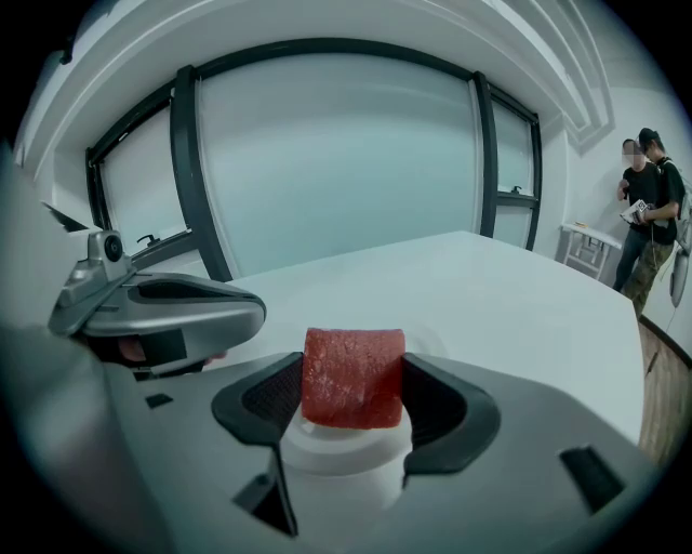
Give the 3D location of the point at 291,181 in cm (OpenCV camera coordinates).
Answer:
(-25.9, -43.3, 66.6)

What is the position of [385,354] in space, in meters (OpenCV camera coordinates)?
(0.021, 0.045, 0.087)

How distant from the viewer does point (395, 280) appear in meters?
0.306

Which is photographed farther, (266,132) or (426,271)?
(266,132)

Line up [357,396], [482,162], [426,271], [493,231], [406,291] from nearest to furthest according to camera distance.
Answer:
[357,396]
[406,291]
[426,271]
[482,162]
[493,231]

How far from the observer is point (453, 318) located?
0.660ft

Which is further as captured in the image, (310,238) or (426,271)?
(310,238)

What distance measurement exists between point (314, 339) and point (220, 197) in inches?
34.65

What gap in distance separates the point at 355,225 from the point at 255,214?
1.621 ft

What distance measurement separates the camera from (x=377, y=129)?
2.079ft

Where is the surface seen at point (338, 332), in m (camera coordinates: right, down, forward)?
(-0.005, 0.034, 0.096)

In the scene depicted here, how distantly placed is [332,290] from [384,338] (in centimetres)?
21.6

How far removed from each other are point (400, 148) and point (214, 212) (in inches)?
38.29

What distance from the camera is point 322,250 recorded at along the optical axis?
84.1cm

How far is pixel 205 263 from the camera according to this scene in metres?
0.629

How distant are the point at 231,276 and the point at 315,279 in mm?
678

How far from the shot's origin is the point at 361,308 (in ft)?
0.813

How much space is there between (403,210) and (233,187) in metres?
0.873

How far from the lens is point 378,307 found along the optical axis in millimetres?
246

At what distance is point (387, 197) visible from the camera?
2.608 ft

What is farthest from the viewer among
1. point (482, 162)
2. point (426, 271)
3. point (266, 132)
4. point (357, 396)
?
point (482, 162)

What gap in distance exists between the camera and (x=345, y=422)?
77mm

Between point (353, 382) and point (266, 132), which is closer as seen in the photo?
point (353, 382)
